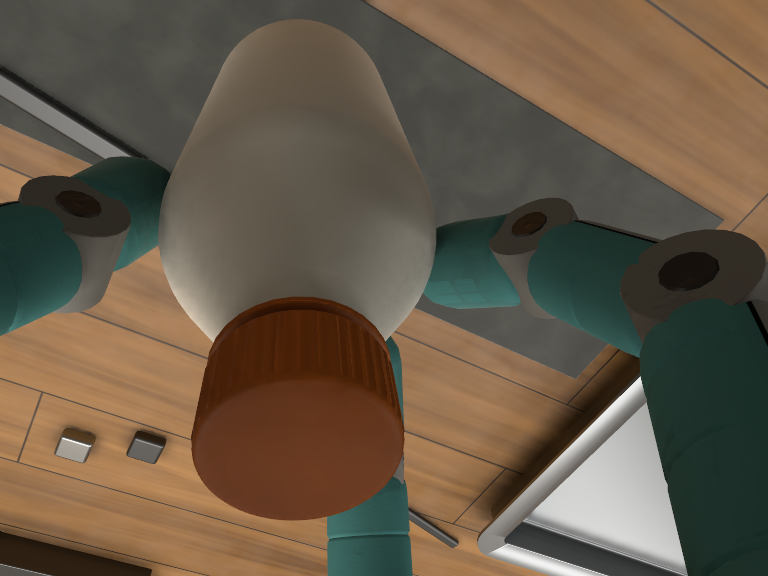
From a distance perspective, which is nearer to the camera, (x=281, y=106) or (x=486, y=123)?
(x=281, y=106)

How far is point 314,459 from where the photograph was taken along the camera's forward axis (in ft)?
0.298

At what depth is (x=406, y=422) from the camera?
0.688 meters

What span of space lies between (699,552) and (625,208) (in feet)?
1.729

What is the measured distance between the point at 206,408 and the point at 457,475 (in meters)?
0.701

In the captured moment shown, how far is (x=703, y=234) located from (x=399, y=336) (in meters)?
0.524

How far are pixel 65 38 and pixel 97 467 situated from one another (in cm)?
47.8

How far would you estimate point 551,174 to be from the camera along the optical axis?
52.8cm

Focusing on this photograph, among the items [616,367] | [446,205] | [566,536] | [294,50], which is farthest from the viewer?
[566,536]

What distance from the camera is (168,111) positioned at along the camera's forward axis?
481mm

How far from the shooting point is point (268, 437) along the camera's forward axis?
87 millimetres

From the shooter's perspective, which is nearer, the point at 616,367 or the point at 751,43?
the point at 751,43

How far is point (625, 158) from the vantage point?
1.729ft

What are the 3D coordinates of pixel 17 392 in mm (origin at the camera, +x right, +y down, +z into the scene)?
(-385, 110, 633)

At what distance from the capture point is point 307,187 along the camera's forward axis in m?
0.116

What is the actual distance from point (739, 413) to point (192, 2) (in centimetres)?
46.7

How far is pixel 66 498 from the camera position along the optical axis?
0.726 metres

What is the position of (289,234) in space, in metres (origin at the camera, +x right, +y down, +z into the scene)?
(-0.017, -0.010, 0.110)

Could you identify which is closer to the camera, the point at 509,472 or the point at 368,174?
the point at 368,174

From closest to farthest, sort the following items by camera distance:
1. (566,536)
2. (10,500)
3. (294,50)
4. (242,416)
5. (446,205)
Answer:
(242,416) → (294,50) → (446,205) → (10,500) → (566,536)

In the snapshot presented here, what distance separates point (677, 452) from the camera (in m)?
0.078

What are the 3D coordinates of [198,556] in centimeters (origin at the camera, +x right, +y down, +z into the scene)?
(-24.7, 35.7, 80.2)

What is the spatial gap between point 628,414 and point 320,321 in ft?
2.003
